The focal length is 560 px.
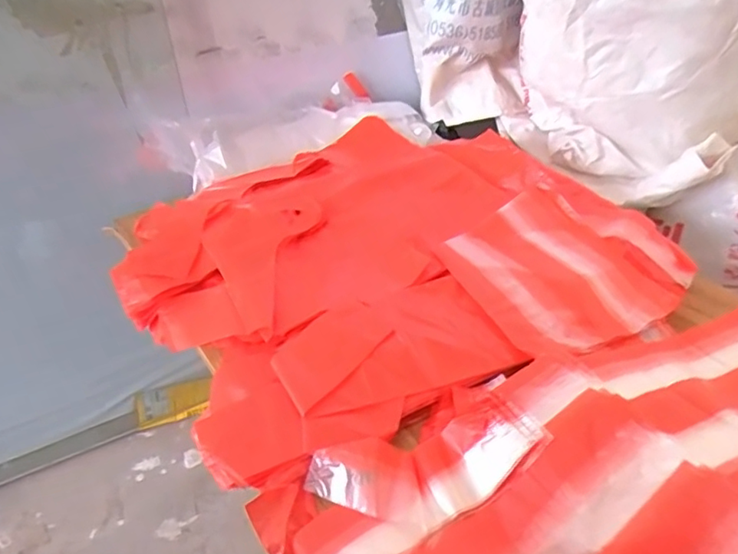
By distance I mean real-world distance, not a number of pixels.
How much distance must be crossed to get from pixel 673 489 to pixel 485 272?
0.906 feet

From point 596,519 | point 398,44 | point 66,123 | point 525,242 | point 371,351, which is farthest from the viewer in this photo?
point 398,44

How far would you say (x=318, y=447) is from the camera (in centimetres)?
44.1

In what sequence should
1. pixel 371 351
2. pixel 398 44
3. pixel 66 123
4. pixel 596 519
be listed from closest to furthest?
pixel 596 519 < pixel 371 351 < pixel 66 123 < pixel 398 44

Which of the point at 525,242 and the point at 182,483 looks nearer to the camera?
the point at 525,242

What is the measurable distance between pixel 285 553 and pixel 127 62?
2.012 feet

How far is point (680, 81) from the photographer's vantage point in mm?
695

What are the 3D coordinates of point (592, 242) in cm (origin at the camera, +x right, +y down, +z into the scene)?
(23.4, -3.6, 59.6)

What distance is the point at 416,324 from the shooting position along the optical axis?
0.533 m

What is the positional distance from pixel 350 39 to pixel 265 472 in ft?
2.117

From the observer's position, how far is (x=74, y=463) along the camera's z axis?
3.097 ft

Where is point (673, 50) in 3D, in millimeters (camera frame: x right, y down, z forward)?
(364, -272, 676)

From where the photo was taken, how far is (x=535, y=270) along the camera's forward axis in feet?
1.906

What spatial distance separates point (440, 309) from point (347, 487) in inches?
8.05

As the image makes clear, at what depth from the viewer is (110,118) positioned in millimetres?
757

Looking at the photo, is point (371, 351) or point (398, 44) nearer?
point (371, 351)

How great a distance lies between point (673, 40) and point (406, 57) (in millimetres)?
391

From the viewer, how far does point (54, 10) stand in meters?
0.645

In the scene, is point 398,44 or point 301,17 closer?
point 301,17

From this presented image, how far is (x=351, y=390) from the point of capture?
18.54 inches

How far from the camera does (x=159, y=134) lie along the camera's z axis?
0.736m

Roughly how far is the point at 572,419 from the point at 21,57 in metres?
0.705

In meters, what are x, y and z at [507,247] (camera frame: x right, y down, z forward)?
(0.149, -0.032, 0.610)
